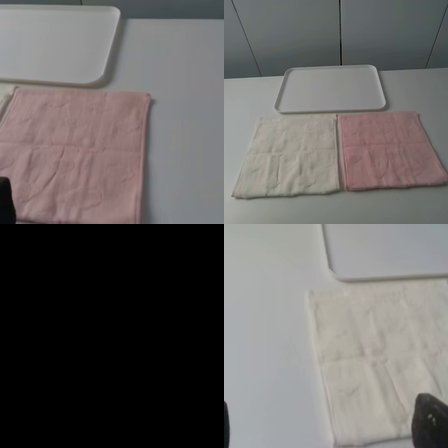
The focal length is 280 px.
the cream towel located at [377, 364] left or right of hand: right
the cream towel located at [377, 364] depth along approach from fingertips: 25.8 centimetres
